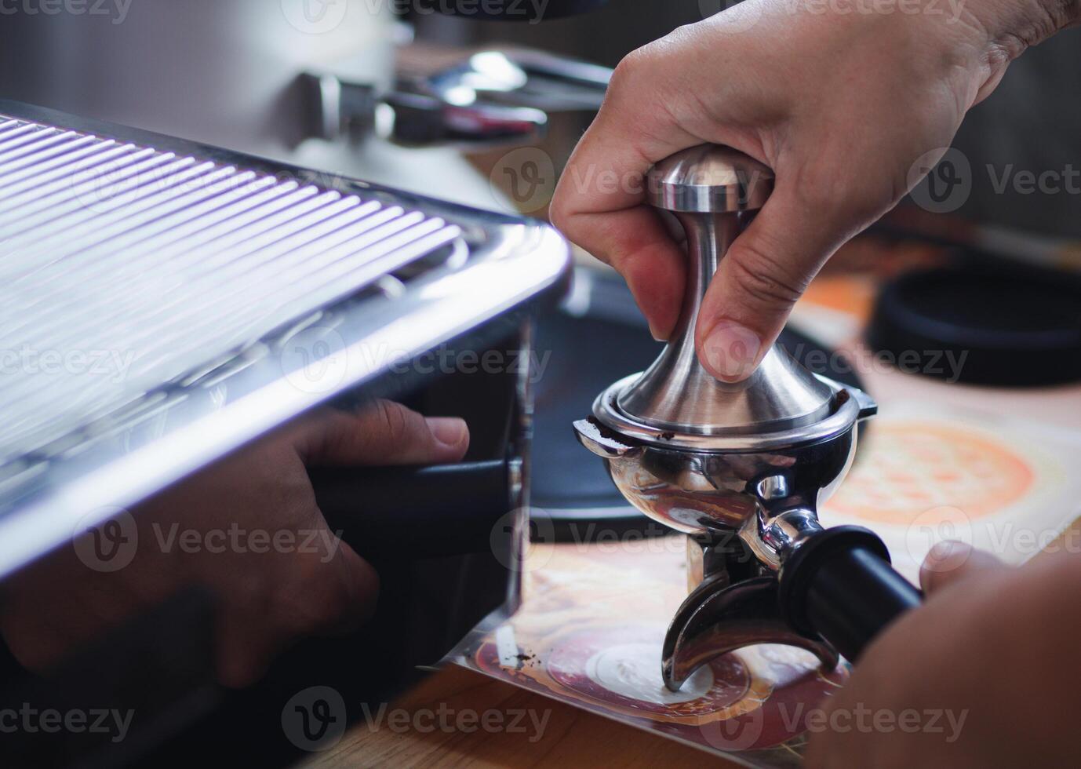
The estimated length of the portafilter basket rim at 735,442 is 8 cm.
